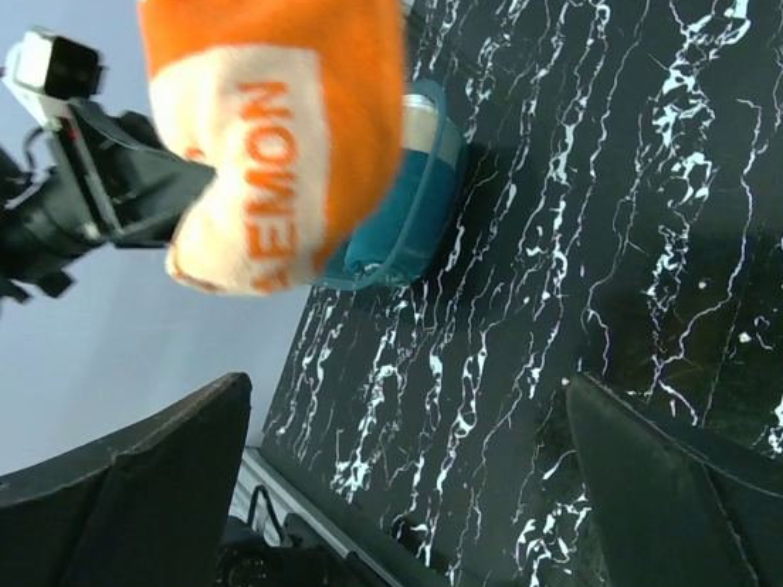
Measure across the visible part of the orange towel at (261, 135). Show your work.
Real size ≈ 14.2 cm
Opposite edges: (163, 141), (401, 127)
Size in the image = sqrt((401 - 163)^2 + (141 - 127)^2) = 238 px
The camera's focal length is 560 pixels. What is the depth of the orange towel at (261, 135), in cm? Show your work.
Distance from the camera = focal length * real size / size in the image = 560 * 14.2 / 238 = 33.4 cm
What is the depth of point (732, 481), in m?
0.08
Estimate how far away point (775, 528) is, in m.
0.07
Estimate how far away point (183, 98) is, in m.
0.31
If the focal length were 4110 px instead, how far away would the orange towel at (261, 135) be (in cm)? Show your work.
Distance from the camera = focal length * real size / size in the image = 4110 * 14.2 / 238 = 245.2 cm
